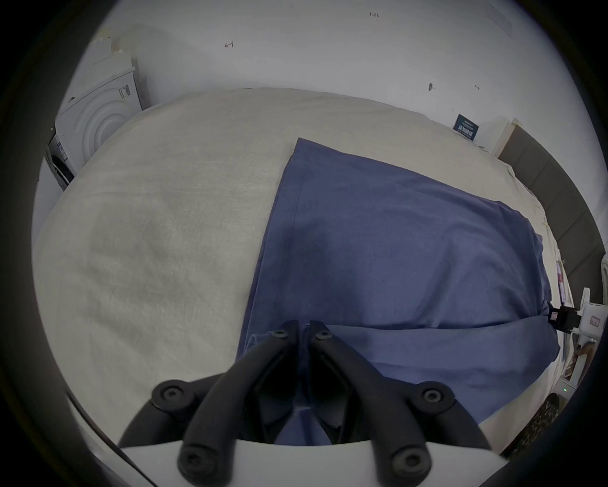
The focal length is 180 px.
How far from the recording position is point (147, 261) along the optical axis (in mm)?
132

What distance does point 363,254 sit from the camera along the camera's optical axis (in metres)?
0.148

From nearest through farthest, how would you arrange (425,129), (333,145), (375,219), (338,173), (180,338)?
(180,338)
(375,219)
(338,173)
(333,145)
(425,129)

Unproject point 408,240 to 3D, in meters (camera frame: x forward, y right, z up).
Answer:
(0.159, 0.103, 0.003)

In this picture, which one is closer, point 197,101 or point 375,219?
point 375,219

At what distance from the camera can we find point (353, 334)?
0.375 ft

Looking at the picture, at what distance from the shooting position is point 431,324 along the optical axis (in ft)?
0.387

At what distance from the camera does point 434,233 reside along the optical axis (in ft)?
0.546

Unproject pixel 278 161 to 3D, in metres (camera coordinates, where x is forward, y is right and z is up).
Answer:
(0.216, -0.034, 0.107)

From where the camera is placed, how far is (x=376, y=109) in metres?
0.470

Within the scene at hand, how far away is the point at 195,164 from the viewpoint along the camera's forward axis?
0.211 m

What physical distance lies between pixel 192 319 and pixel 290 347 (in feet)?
0.287

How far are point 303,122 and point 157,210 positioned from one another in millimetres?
294

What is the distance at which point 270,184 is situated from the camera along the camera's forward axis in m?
0.192

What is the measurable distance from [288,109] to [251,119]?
0.108 meters

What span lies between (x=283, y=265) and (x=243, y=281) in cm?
3.4

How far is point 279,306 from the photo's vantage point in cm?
12.1

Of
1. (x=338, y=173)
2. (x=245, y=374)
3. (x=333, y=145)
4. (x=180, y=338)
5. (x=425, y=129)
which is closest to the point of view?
(x=245, y=374)

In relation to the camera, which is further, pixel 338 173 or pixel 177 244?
pixel 338 173

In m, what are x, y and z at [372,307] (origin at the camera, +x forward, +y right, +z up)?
(0.127, 0.053, -0.049)

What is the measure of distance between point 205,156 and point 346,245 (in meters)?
0.237

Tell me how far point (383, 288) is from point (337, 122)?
0.344 metres

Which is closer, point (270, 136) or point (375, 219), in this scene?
point (375, 219)
